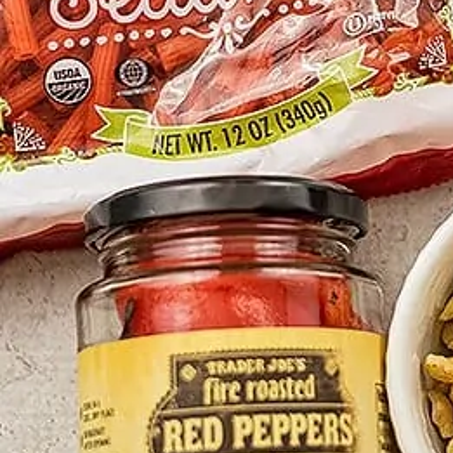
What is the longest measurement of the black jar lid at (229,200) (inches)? 2.4 in.
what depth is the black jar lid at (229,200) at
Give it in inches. 21.7 in.
